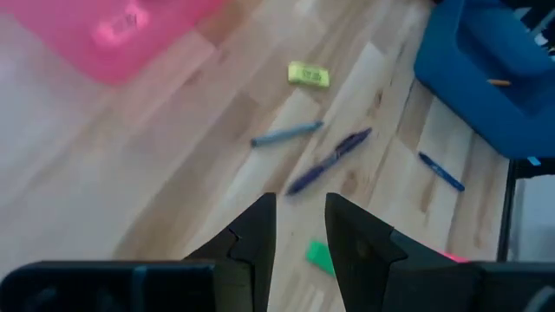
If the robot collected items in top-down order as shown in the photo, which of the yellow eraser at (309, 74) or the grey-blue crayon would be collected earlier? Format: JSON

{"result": "the yellow eraser"}

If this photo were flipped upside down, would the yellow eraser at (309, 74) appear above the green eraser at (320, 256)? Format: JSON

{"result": "no"}

